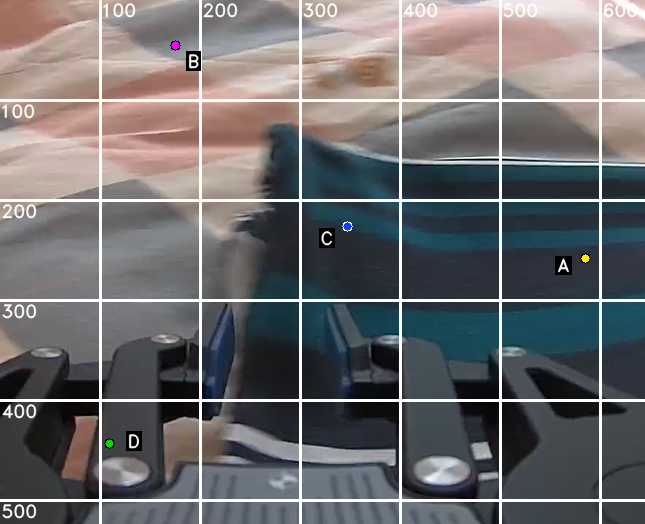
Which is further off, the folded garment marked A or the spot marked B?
spot marked B
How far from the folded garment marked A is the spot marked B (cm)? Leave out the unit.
34.0
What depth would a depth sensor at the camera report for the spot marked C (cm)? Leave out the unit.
27.2
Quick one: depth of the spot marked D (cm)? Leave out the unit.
6.7
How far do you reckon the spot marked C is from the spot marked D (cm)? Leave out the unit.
21.3
